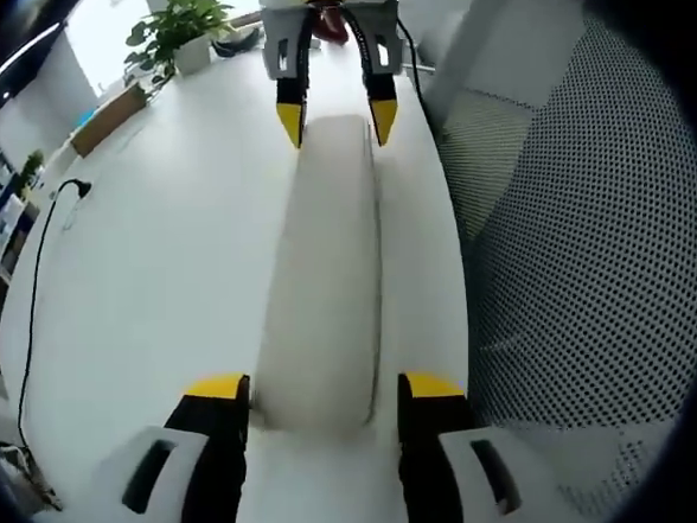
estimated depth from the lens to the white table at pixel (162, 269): 17 centimeters
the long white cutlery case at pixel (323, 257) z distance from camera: 13 centimeters
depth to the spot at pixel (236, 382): 9 centimeters
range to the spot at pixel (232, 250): 17 centimeters
